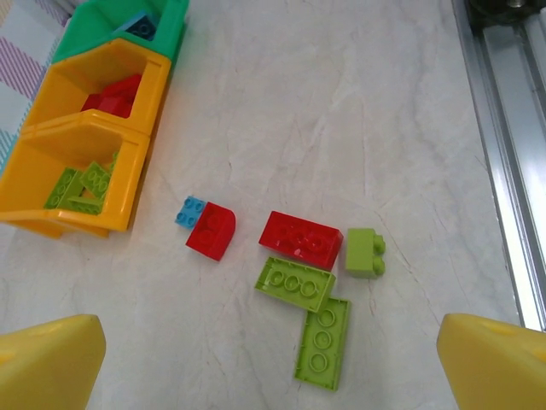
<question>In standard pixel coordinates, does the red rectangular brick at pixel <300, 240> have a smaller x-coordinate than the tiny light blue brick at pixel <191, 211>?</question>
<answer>no</answer>
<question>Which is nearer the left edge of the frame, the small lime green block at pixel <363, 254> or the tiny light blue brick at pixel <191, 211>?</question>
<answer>the tiny light blue brick</answer>
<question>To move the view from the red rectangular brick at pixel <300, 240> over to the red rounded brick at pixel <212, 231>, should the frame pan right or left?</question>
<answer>left</answer>
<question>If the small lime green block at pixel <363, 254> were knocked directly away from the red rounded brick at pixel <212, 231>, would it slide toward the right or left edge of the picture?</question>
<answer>right</answer>
